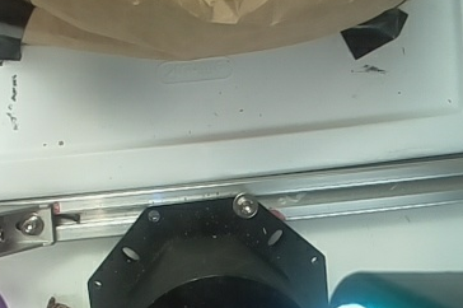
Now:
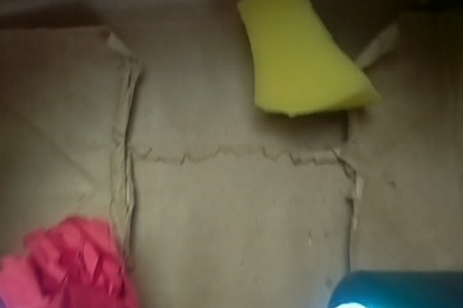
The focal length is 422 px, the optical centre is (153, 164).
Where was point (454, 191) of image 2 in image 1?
out of view
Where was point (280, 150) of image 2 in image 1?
out of view
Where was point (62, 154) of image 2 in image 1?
out of view
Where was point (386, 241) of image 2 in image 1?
out of view
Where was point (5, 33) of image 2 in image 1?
out of view
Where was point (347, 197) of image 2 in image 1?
out of view
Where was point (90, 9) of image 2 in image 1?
out of view
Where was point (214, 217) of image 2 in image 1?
out of view
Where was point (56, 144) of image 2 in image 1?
out of view
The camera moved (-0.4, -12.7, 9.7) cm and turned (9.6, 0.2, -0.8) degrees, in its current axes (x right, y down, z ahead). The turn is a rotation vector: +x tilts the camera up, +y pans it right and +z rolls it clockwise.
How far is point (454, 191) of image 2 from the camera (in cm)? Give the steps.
Same point in image 1: out of view, so can't triangulate
Depth: about 18.6 cm
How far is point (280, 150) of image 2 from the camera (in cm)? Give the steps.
Same point in image 1: out of view, so can't triangulate
Depth: about 19.5 cm
